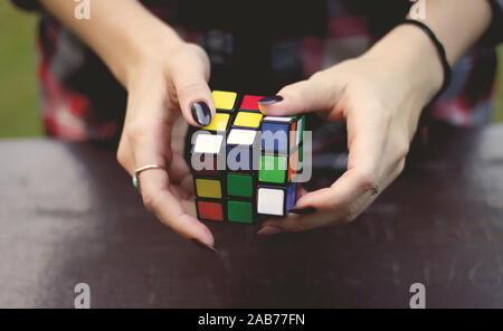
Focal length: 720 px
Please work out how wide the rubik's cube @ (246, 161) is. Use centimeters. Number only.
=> 6.8
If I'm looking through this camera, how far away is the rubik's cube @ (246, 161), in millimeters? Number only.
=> 431
